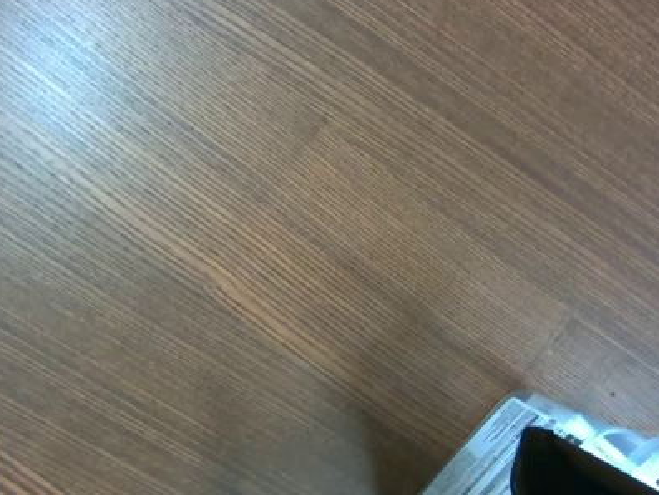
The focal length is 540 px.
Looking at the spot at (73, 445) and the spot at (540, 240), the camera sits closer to the spot at (73, 445).
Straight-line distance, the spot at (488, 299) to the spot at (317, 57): 14.7 cm.
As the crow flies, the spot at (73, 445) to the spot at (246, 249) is 12.6 cm.
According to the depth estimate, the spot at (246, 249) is 25.7 cm from the camera.
